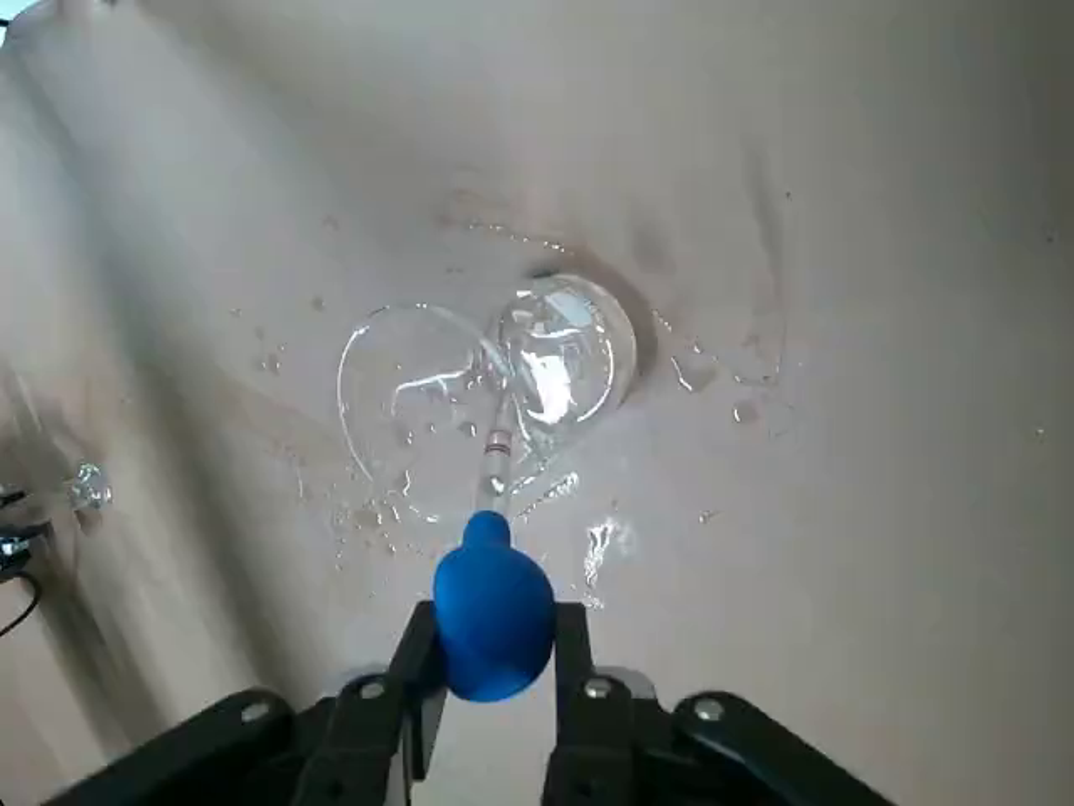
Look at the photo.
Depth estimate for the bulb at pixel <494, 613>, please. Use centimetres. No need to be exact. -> 13 centimetres
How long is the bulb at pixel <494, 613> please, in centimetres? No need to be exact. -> 5 centimetres
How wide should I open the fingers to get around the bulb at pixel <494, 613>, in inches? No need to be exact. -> 1 inch
